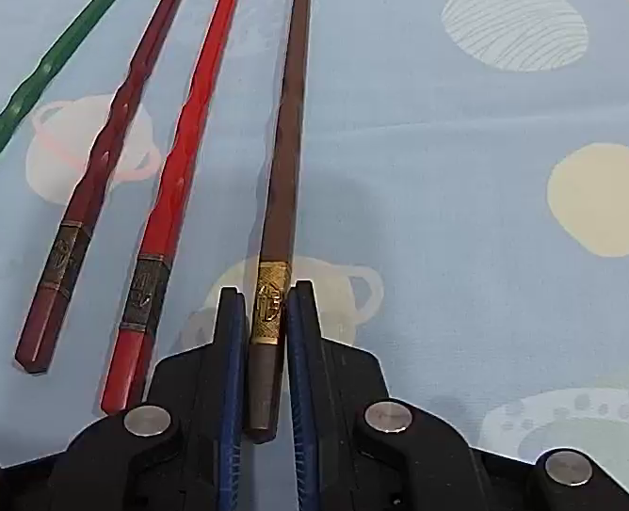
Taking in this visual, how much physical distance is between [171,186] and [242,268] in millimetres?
31

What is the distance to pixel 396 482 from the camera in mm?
73

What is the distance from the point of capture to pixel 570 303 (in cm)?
12.8

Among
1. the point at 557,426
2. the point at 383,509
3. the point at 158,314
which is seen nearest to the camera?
the point at 383,509

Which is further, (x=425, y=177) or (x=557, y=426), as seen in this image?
(x=425, y=177)

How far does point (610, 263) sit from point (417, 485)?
92mm

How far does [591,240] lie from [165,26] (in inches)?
5.97

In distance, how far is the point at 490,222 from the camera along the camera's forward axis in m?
0.141

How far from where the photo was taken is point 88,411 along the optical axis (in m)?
0.126

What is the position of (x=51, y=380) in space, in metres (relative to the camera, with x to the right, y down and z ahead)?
(-0.063, 0.032, 0.130)

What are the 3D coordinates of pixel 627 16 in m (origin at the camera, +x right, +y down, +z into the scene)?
(0.112, -0.079, 0.171)

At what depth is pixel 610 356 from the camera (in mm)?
121

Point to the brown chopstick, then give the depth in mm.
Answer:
(294, 59), 171 mm

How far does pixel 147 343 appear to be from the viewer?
0.430 feet

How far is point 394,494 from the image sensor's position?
0.071m

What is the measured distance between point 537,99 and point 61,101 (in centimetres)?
15.0

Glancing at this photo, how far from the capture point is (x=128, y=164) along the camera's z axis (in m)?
0.159

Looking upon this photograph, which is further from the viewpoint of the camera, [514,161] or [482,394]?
[514,161]
